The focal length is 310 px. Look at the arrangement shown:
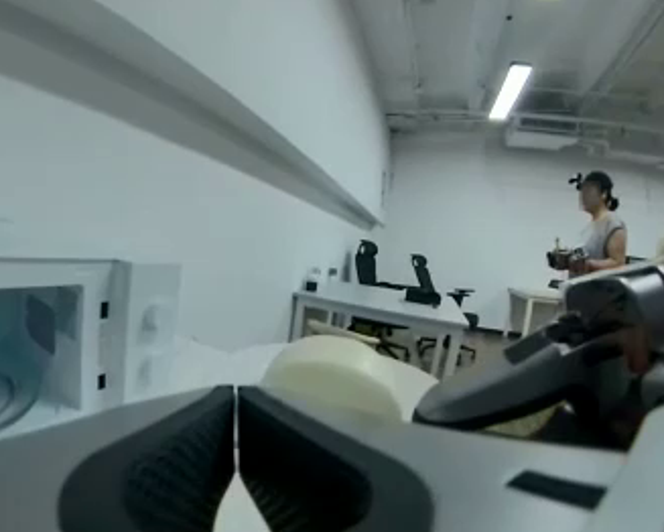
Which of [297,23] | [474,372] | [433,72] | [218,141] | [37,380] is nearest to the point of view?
[474,372]

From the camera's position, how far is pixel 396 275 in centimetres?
469.3

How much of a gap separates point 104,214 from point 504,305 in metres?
5.001

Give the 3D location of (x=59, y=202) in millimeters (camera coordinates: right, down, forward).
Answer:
(-559, -129, 464)

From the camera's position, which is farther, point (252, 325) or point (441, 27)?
point (441, 27)

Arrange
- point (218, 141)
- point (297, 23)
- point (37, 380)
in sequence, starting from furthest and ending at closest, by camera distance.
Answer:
point (297, 23)
point (218, 141)
point (37, 380)

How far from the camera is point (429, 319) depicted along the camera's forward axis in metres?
1.657

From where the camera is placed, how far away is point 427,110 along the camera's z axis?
3.950 meters

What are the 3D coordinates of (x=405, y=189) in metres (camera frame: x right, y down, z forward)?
(1.119, -1.117, 4.626)

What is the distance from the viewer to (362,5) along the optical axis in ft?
6.852

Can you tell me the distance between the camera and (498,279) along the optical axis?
447.5 centimetres

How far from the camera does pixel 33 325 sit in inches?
12.68

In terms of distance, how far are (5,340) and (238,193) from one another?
3.062 feet

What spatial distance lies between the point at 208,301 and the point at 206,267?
0.131 m

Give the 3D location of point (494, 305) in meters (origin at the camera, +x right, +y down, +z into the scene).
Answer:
(2.376, 0.586, 4.494)

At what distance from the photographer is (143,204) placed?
27.14 inches

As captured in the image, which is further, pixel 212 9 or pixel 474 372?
pixel 212 9

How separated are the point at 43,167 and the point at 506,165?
5254 millimetres

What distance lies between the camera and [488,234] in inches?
176.26

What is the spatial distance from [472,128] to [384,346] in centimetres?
348.9

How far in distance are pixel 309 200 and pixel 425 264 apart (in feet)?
6.379

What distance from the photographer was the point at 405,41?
2567 mm

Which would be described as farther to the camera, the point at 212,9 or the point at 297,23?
the point at 297,23
